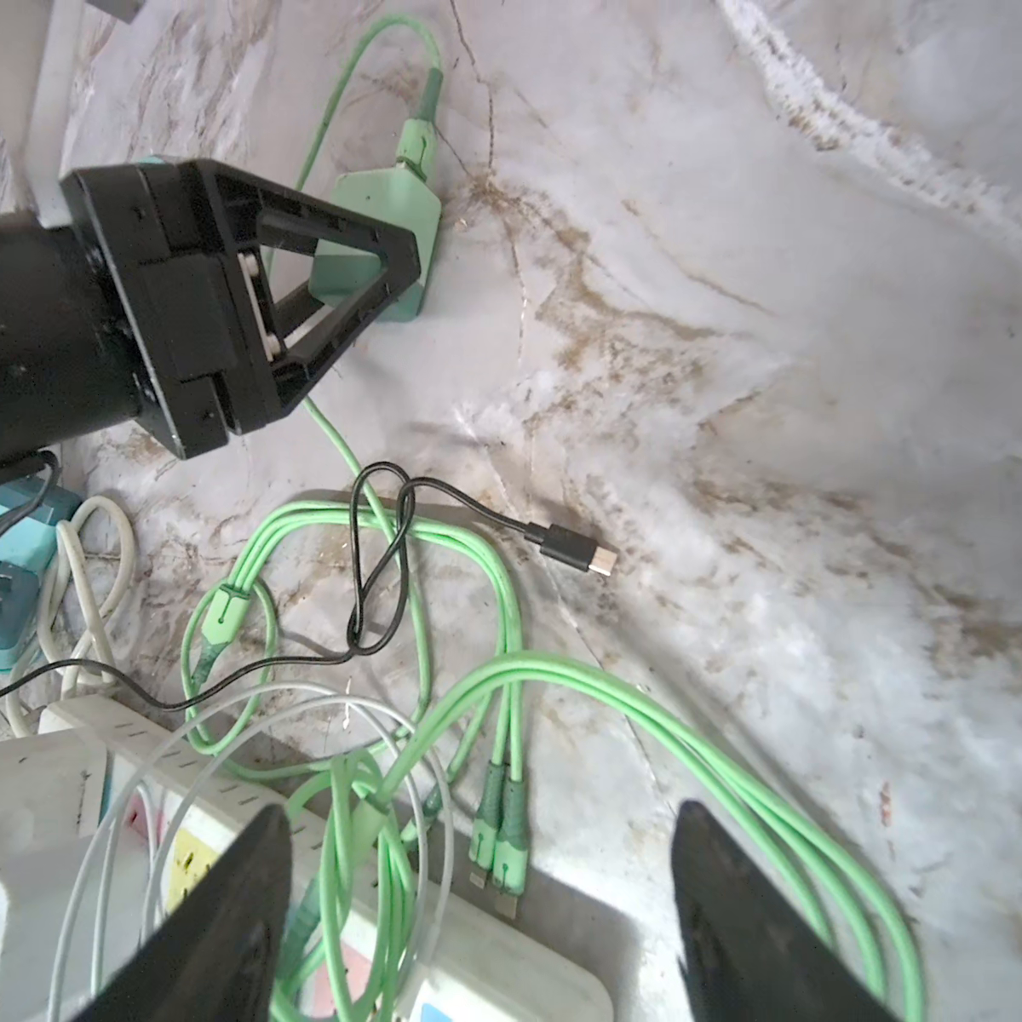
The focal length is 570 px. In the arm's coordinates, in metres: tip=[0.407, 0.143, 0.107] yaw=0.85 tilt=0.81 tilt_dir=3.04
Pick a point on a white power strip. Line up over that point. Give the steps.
White power strip: pixel (500, 974)
Where the gripper would land: (640, 736)
Error right in the picture ~ -0.036 m
Error up in the picture ~ -0.060 m
Picture right, in the arm's axes = (cos(yaw), sin(yaw)) = (cos(0.85), sin(0.85)) = (0.660, 0.751)
Picture up, in the arm's axes = (-sin(yaw), cos(yaw)) = (-0.751, 0.660)
Move = error right * picture right + error up * picture up = -0.036 * (0.660, 0.751) + (-0.060) * (-0.751, 0.660) = (0.021, -0.067) m
Goal = tip + move = (0.407, 0.143) + (0.021, -0.067) = (0.428, 0.076) m
Length of the move = sqrt(0.021**2 + (-0.067)**2) = 0.070 m
Already lined up (within 0.02 m)? 0.070 >= 0.02, so no
